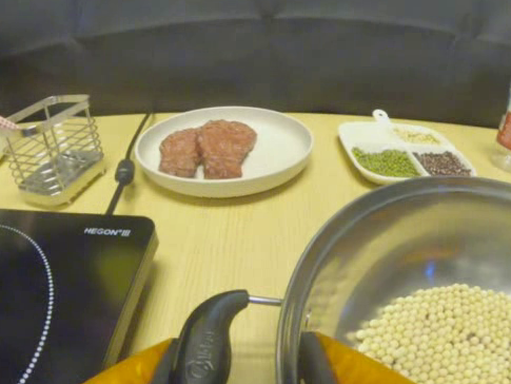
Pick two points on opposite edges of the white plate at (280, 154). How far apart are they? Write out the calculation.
Actual size ≈ 21.7 cm
Opposite edges: (135, 151), (310, 151)
Size in pixels = 310 − 135 = 175 px
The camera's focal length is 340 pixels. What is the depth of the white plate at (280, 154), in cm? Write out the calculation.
Depth = focal length × actual size ÷ size in pixels = 340 × 21.7 ÷ 175 = 42.2 cm
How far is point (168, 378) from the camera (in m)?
0.112
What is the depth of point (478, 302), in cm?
19.5
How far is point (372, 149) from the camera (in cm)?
40.6
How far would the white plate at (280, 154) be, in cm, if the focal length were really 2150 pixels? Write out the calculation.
Depth = focal length × actual size ÷ size in pixels = 2150 × 21.7 ÷ 175 = 266.6 cm
